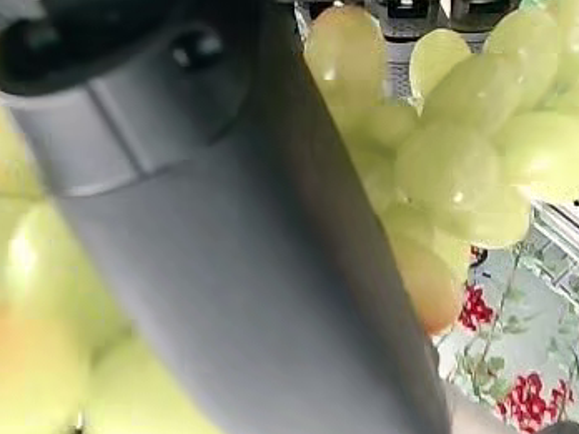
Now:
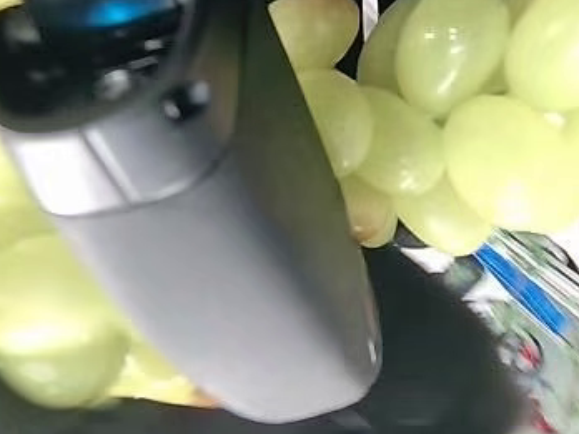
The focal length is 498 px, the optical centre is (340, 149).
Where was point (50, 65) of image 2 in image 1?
on the gripper
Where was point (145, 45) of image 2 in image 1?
moved
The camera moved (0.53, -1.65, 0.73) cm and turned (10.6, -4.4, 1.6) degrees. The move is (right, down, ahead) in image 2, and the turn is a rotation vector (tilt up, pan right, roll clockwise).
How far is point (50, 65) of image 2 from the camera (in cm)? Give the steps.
In image 1: it moves with the camera, so can't triangulate
Estimated depth ≈ 5.3 cm
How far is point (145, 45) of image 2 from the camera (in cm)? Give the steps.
In image 1: it moved, so can't triangulate
Estimated depth ≈ 5.4 cm
